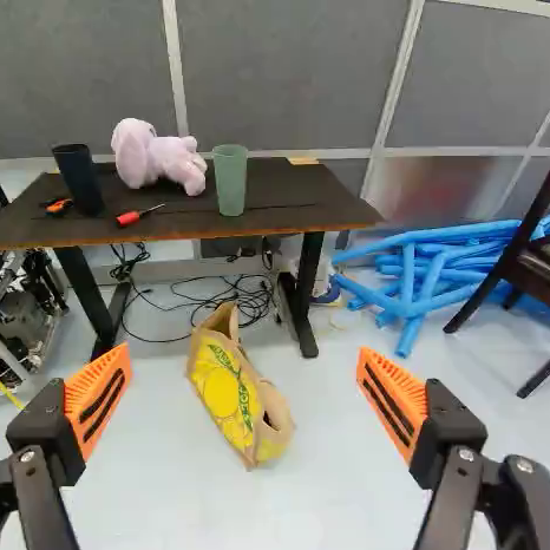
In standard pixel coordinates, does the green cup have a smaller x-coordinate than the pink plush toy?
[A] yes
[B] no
B
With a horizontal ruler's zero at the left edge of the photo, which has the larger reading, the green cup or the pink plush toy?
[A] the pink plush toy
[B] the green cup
B
